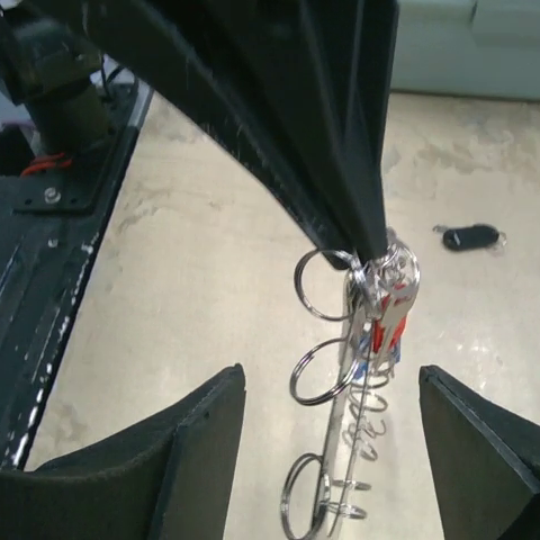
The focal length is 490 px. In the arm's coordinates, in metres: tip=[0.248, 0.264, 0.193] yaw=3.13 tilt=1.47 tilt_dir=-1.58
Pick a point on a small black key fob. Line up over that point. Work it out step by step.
Small black key fob: pixel (477, 236)
Spot straight below the gripper: (329, 500)
Error right in the image ≈ 0.123 m
Error up in the image ≈ 0.210 m
Image right, in the arm's axes = (cos(yaw), sin(yaw)) = (cos(3.13), sin(3.13)) = (-1.000, 0.012)
Image up, in the arm's axes = (-sin(yaw), cos(yaw)) = (-0.012, -1.000)
Move = error right × image right + error up × image up = 0.123 × (-1.000, 0.012) + 0.210 × (-0.012, -1.000) = (-0.126, -0.209) m
Target = tip + move = (0.248, 0.264) + (-0.126, -0.209) = (0.122, 0.055) m
Distance to move = √((-0.126)² + (-0.209)²) = 0.244 m
Lined up before the move (within 0.02 m)? 0.244 ≥ 0.02, so no
